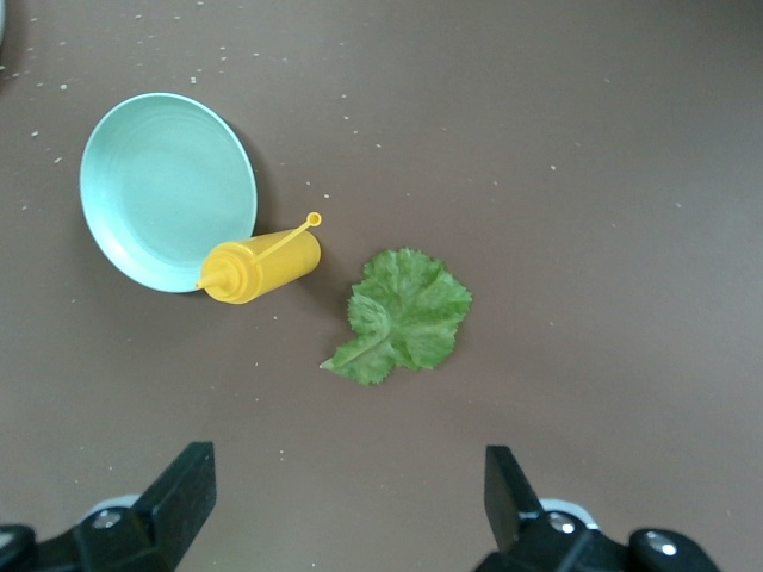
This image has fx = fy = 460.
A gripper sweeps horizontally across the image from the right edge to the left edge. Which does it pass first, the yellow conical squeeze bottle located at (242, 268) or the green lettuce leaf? the green lettuce leaf
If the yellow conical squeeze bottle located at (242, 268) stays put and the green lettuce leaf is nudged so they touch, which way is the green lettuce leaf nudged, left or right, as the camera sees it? left
